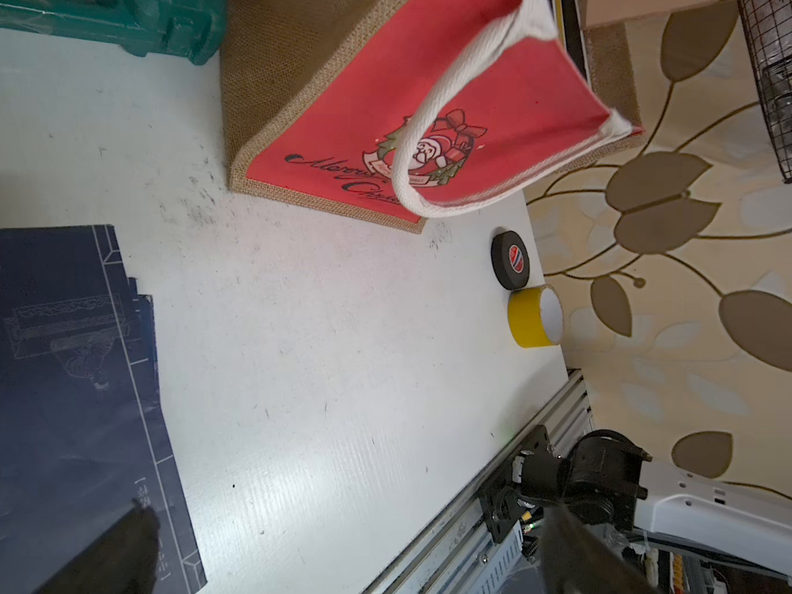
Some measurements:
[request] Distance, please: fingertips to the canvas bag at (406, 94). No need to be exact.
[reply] 24 cm
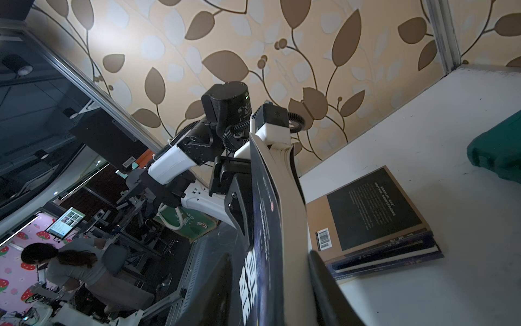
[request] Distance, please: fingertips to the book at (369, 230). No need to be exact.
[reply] 32 cm
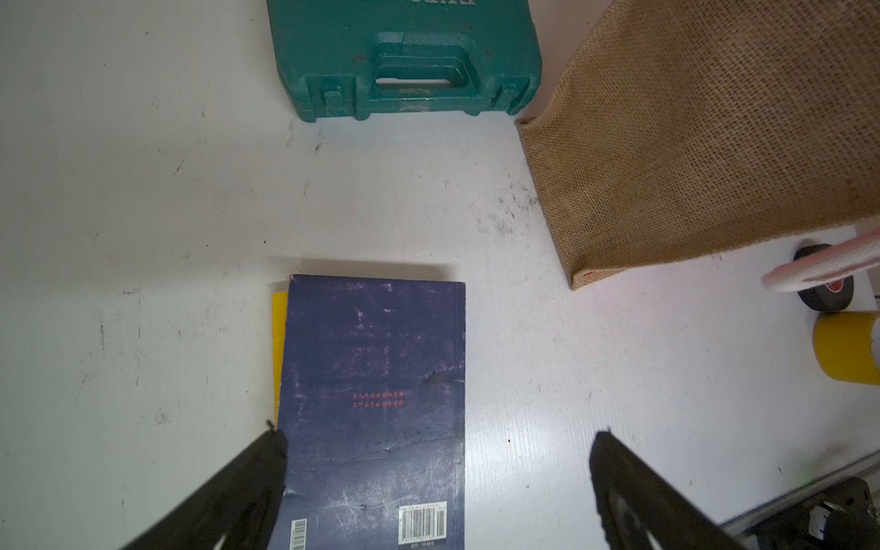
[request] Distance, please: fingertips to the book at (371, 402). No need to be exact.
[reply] 16 cm
